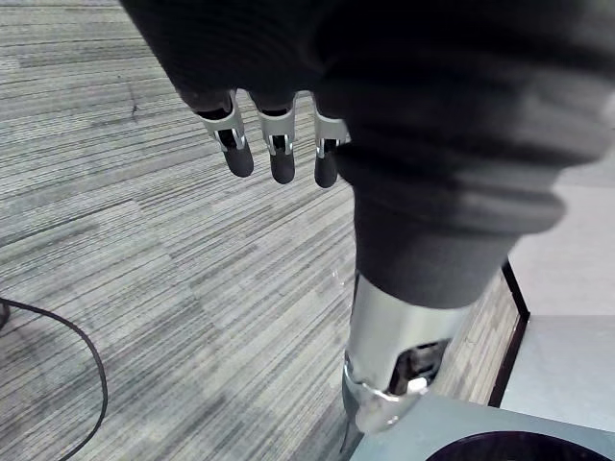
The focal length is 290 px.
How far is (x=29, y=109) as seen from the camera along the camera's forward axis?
448mm

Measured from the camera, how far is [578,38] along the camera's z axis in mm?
43

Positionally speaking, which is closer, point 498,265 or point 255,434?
point 498,265

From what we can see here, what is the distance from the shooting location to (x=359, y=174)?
6.6cm

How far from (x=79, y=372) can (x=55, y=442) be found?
0.307 feet

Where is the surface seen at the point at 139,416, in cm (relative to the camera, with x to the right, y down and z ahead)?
(-28.4, 28.7, 47.0)

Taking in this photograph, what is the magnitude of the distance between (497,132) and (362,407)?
107mm

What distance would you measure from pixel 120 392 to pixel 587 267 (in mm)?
1819

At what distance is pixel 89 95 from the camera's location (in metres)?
0.504

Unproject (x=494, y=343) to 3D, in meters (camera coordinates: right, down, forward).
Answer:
(0.841, 0.485, 1.355)

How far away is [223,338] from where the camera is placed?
0.578 m

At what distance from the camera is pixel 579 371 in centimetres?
117.9

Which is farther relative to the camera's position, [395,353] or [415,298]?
[395,353]

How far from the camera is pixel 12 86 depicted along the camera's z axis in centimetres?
43.8

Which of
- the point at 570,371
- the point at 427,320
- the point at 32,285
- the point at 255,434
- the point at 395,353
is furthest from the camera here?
the point at 570,371

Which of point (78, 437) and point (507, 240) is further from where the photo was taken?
point (78, 437)

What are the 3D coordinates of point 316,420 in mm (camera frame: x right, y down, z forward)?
(4, 422, 678)

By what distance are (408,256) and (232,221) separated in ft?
1.973

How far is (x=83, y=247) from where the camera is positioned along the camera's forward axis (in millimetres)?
463

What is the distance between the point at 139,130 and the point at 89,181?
0.134 metres

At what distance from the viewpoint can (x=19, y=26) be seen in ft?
1.487

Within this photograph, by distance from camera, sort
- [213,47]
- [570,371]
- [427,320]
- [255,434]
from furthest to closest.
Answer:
[570,371]
[255,434]
[427,320]
[213,47]

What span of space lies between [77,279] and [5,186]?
0.538ft
